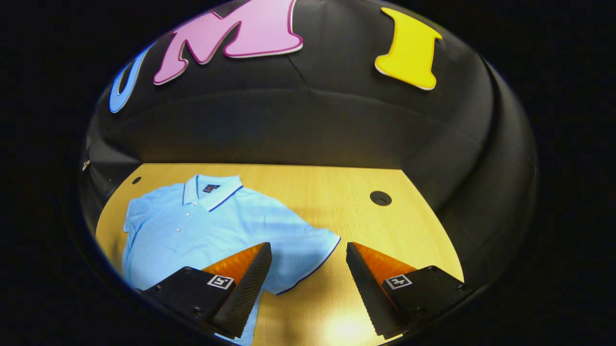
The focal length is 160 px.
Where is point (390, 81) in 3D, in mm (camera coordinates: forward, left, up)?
(225, -170, 225)

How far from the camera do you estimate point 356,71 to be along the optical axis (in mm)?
219

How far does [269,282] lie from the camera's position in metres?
0.16

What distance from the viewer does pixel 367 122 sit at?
12.24 inches

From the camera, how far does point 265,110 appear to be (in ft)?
0.94

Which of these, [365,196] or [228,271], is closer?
[228,271]

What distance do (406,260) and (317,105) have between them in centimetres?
37.4

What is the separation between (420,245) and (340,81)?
394 mm

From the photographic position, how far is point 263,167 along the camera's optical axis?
42.8 centimetres

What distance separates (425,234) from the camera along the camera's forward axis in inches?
9.15

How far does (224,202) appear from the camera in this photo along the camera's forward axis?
30.1cm

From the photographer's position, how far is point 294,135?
344 mm

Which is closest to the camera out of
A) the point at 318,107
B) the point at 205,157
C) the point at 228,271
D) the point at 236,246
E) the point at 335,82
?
the point at 228,271

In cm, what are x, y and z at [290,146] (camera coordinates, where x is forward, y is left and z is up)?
(37.4, 4.5, 8.5)

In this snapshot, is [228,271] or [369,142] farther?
[369,142]

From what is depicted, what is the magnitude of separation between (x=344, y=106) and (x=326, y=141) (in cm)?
10.8

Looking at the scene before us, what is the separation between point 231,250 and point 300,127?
1.008 ft
